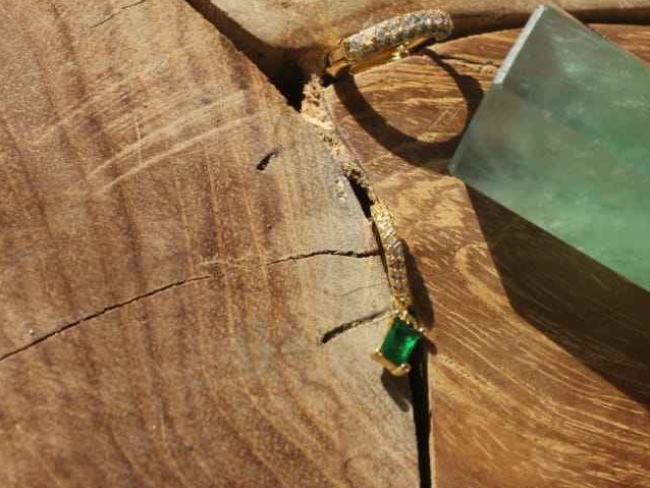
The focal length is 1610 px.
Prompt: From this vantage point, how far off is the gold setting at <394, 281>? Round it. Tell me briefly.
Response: Its depth is about 19 centimeters.

